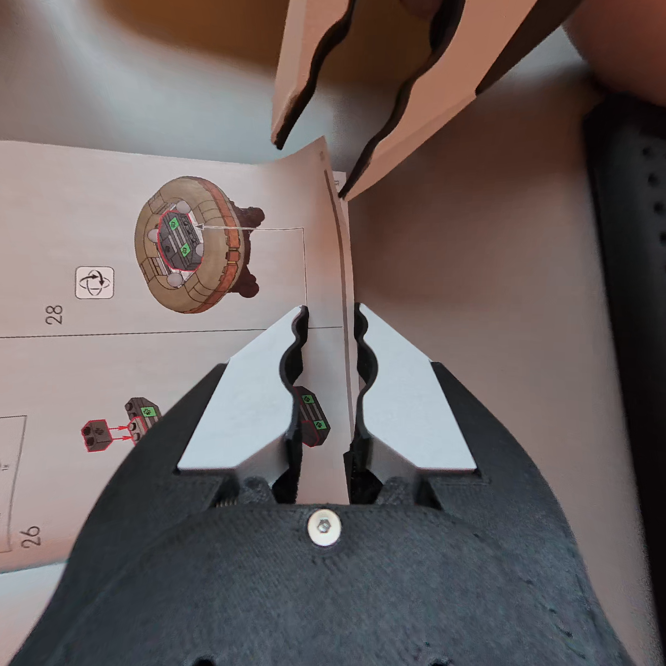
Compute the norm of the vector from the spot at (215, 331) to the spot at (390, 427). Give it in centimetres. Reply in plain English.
Estimated: 10.8 cm.
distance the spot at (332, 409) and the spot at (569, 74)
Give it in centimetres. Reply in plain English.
Somewhere around 31.6 cm.
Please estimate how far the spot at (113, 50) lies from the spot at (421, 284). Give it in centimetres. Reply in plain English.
Somewhere around 21.4 cm.
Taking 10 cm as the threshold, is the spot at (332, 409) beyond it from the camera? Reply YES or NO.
YES.
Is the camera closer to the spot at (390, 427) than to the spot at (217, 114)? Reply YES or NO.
YES.
